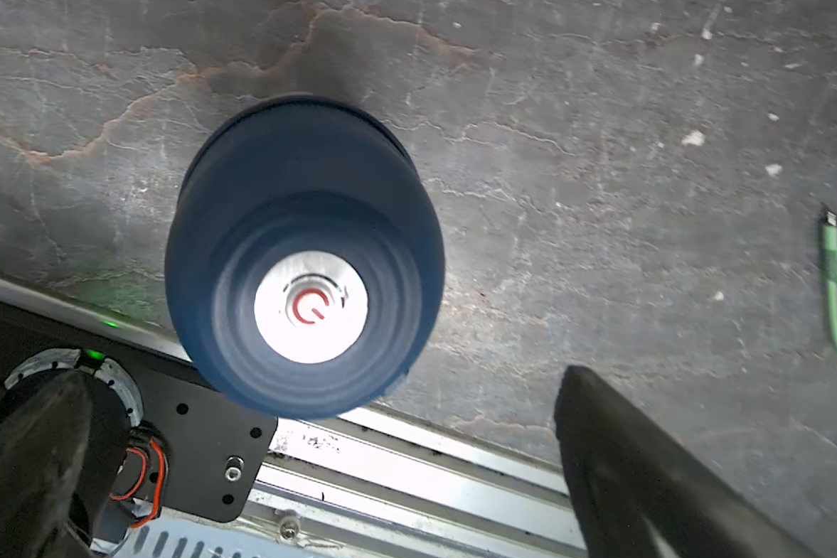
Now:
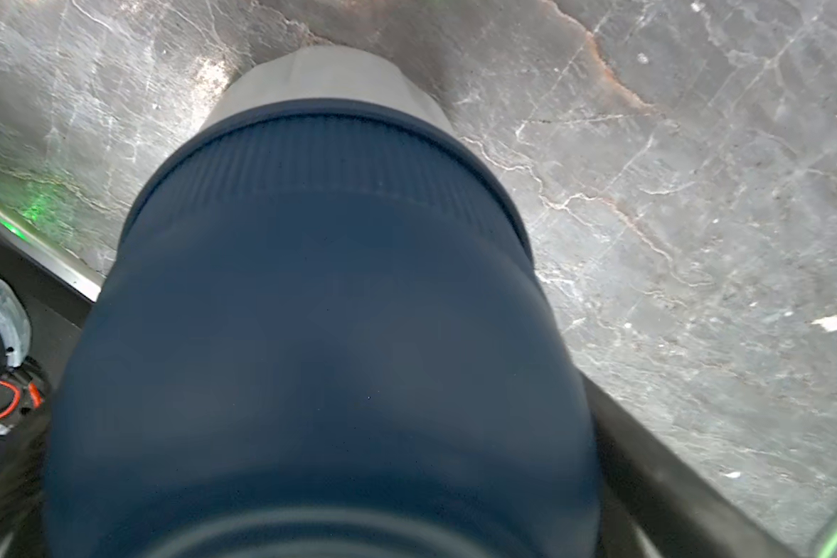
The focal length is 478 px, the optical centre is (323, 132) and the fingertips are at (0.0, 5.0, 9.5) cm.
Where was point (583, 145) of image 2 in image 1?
[452, 92]
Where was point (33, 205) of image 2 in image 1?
[117, 296]
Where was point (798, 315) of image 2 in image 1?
[668, 142]
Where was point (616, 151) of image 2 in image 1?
[475, 86]
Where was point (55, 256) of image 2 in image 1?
[142, 330]
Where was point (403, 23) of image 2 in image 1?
[307, 68]
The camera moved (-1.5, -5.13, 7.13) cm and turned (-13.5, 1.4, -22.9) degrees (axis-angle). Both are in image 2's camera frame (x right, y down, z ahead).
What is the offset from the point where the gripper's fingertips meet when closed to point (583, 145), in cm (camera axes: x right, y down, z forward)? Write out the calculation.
In image 1: (452, 92)
Lens distortion: small
Without the rotation = (452, 92) rotated by (13.5, -1.4, 22.9) degrees = (472, 32)
Disparity in y = 32 - 145 = -113 px
Pixels from centre = 32 - 132 = -100 px
Depth = (focal length × move down - pixels from centre × move ahead) / disparity = (478 × (-5.13) - (-100) × 7.13) / (-113) = (-2452.14 - (-713)) / (-113) = -1739.14 / (-113) = 15.4 cm
Right of the camera = (x - centre x) × depth / focal length = (583 - 323) × 15.4 / 478 = 8.4 cm
Down from the camera = (y - centre y) × depth / focal length = (145 - 132) × 15.4 / 478 = 0.4 cm
From the fingertips = (right, down, depth) - fingertips = (8.4, 0.4, 15.4) - (0.0, 5.0, 9.5) = (8.4, -4.6, 5.9) cm
Is that point where the fingertips would close? no
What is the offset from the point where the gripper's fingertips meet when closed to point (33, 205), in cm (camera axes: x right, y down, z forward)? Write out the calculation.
In image 1: (117, 296)
Lens distortion: small, but non-square pixels can throw off triangulation
Depth by eye ≈ 17.3 cm
Right of the camera = (x - centre x) × depth / focal length = (33 - 323) × 17.3 / 478 = -10.5 cm
Down from the camera = (y - centre y) × depth / focal length = (205 - 132) × 17.3 / 478 = 2.6 cm
From the fingertips = (right, down, depth) - fingertips = (-10.5, 2.6, 17.3) - (0.0, 5.0, 9.5) = (-10.5, -2.4, 7.8) cm
Is that point where the fingertips would close? no
